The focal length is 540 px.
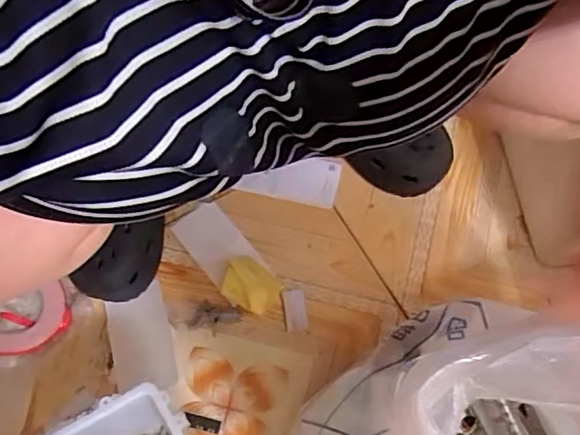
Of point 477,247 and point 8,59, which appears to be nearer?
point 8,59

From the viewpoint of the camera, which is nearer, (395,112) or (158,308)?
(395,112)

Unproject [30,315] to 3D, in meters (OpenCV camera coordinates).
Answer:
(-0.324, 0.123, 0.641)

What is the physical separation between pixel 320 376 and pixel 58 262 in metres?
0.40

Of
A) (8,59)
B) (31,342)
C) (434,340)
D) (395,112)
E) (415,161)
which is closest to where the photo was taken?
(8,59)

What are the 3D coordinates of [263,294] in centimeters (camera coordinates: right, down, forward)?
(-3.3, 9.7, 65.5)

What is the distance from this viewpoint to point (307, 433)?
469mm

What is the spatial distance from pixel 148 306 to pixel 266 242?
0.566 feet

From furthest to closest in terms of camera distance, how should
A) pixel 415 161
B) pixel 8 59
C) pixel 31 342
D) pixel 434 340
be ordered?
pixel 415 161, pixel 31 342, pixel 434 340, pixel 8 59

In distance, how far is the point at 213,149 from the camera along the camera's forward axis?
0.28 metres

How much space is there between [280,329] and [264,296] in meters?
0.05

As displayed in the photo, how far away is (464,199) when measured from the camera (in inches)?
30.12

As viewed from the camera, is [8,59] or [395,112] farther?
[395,112]

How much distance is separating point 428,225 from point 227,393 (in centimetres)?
34.3

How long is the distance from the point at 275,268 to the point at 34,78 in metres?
0.50

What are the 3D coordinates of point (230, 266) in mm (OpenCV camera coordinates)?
(-71, 61, 639)

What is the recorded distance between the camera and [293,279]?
2.284ft

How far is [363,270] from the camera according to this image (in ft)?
2.33

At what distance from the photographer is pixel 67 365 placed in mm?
621

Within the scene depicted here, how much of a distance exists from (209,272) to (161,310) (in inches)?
3.07

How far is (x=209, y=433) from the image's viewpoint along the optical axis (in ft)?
2.00

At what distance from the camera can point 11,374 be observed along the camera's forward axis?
0.61 m

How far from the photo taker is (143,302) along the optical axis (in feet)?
2.16
